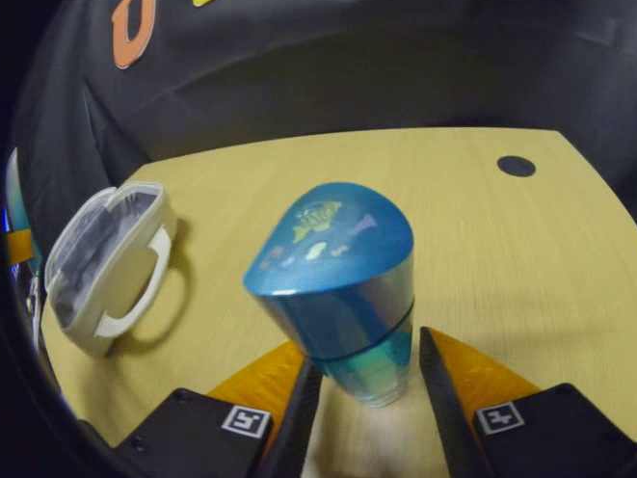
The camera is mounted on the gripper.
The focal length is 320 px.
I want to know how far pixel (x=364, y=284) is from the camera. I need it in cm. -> 7.2 cm
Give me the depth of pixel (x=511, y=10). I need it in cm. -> 25.2 cm
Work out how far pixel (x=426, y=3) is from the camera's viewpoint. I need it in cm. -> 29.2 cm
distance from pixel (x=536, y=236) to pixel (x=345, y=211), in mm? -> 246 mm
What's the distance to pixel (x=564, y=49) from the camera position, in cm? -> 26.3 cm
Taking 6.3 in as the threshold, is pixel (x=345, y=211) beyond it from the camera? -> no
